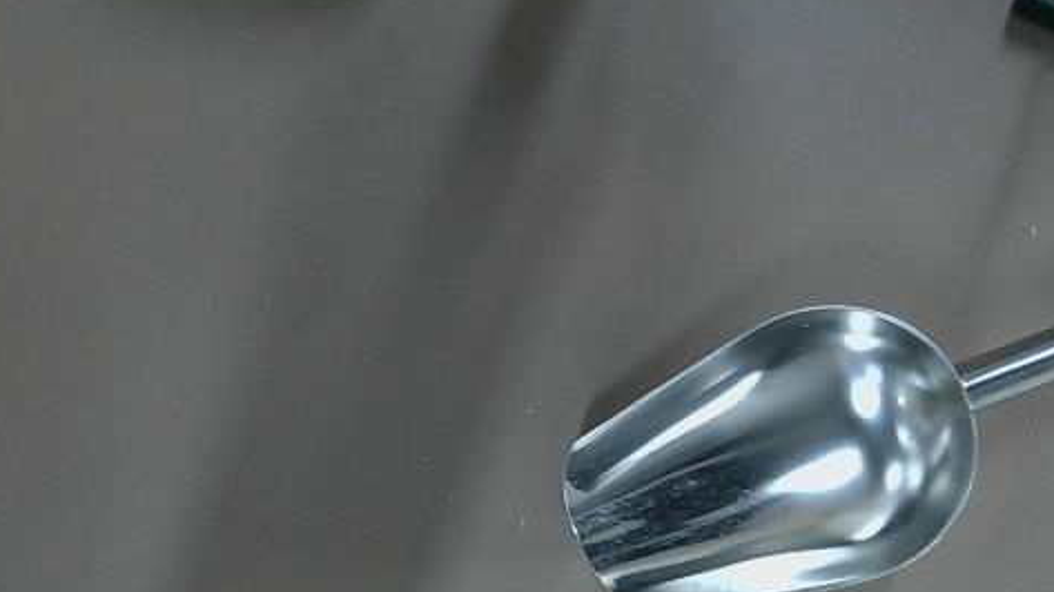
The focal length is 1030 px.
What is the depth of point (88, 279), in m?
0.378
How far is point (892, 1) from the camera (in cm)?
39.0
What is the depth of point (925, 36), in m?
0.391
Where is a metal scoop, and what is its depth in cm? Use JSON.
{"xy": [785, 459], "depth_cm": 36.4}
